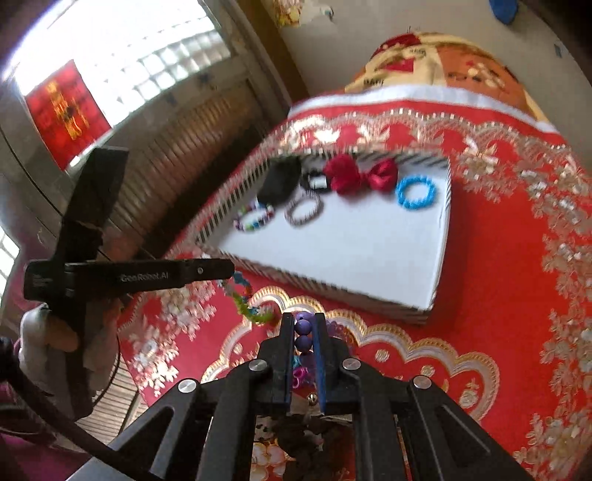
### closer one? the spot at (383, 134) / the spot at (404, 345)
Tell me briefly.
The spot at (404, 345) is closest.

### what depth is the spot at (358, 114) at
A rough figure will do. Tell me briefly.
It's roughly 41 cm from the lens.

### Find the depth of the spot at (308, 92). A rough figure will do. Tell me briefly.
Maybe 76 cm.

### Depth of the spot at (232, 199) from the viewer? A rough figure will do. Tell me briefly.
It's about 38 cm away.

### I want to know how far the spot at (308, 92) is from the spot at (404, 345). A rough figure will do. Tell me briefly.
Straight line: 98 cm.

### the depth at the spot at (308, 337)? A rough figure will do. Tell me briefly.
Close to 12 cm.

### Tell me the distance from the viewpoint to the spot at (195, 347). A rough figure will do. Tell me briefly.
Its depth is about 26 cm.

